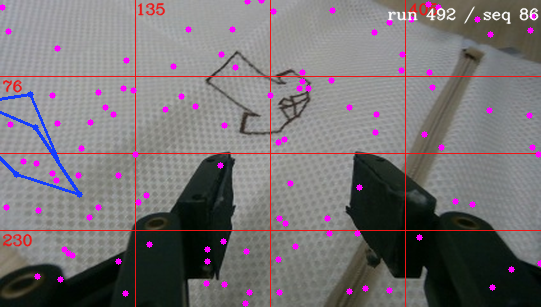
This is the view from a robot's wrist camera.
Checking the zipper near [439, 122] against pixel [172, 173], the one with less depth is pixel [172, 173].
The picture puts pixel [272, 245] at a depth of 13.7 centimetres.
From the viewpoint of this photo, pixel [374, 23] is 23.2 centimetres away.
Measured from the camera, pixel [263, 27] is 21.2 centimetres away.
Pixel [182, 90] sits 17.6 centimetres from the camera.
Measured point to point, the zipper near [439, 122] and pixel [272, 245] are 13.3 centimetres apart.
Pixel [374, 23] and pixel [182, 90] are 16.9 centimetres apart.
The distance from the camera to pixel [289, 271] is 13.1 centimetres.
